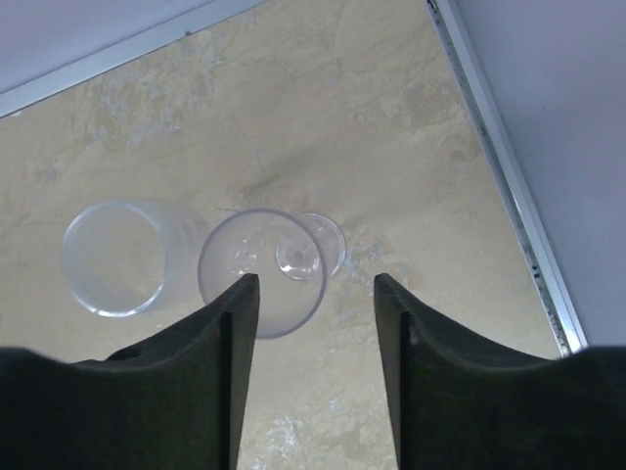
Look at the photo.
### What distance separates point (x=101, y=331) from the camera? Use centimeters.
Around 37.9 centimeters.

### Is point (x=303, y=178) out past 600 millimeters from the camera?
No

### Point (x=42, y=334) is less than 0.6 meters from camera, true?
Yes

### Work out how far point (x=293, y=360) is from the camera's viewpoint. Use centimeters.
I'd estimate 36.9 centimeters.

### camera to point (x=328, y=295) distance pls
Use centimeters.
Around 36.5 centimeters.

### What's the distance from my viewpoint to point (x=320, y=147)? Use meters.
Roughly 0.363 meters.

